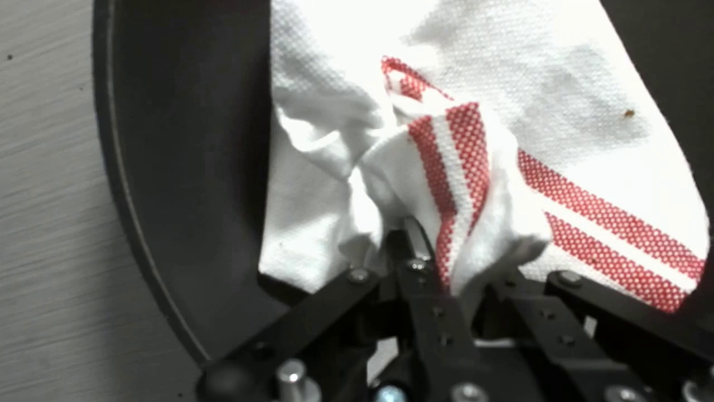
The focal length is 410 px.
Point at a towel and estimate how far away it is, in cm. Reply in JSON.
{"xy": [469, 119], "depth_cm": 13.4}
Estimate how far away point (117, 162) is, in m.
0.141
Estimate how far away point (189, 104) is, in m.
0.162
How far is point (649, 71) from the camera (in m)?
0.163
